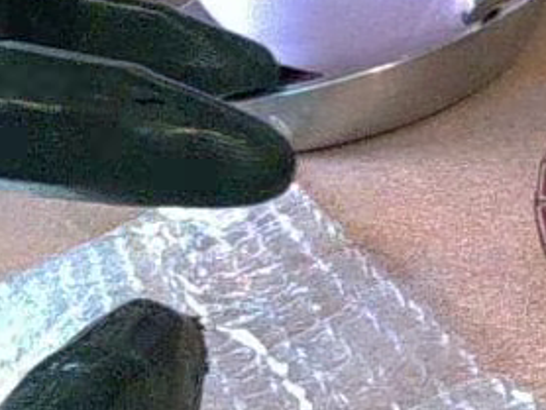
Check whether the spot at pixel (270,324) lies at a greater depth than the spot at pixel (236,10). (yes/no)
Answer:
no
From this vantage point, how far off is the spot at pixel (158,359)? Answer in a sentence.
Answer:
Its depth is about 8.3 cm.
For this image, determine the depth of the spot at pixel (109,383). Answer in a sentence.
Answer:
The camera is 7.5 cm from the spot at pixel (109,383).
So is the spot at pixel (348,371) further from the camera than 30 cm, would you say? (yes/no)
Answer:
no
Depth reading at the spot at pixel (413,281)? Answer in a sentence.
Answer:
The depth is 20.2 cm.
